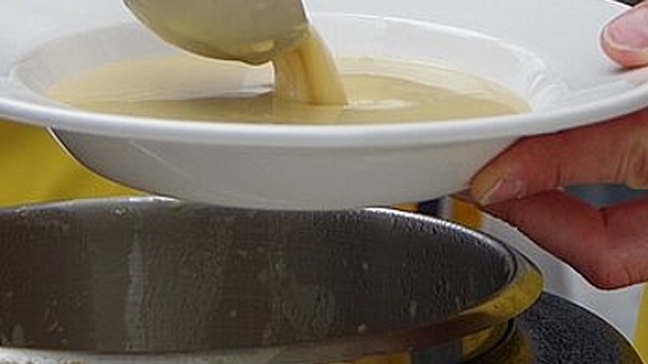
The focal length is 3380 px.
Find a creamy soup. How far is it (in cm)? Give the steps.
Location: (290, 91)
Endpoints: (58, 88), (526, 104)
Size in the image = sqrt((526 - 58)**2 + (104 - 88)**2) = 468 px
Actual size ~ 15.0 cm
Depth = focal length * actual size / size in the image = 3380 * 15.0 / 468 = 108.3 cm
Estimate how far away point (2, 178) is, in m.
1.700
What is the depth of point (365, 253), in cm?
116.6
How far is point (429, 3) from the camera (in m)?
1.161
